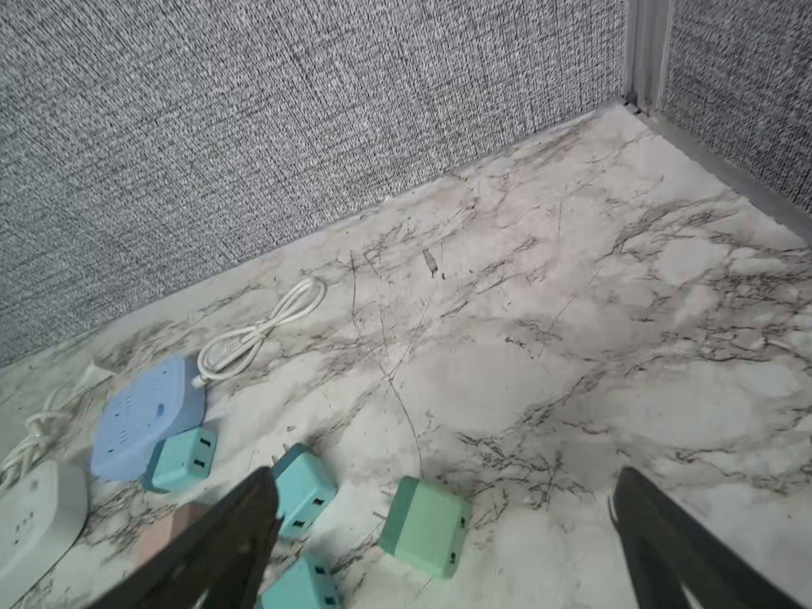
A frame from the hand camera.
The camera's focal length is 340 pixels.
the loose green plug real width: 49 millimeters
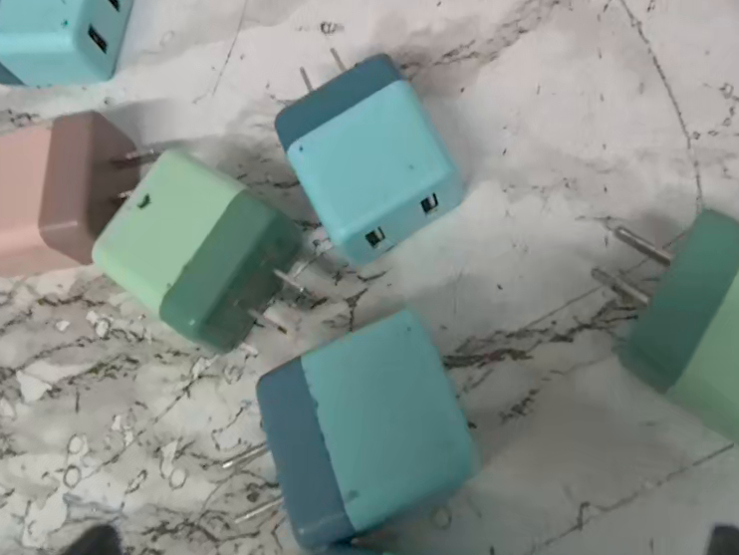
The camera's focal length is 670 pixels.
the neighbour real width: 45 millimeters
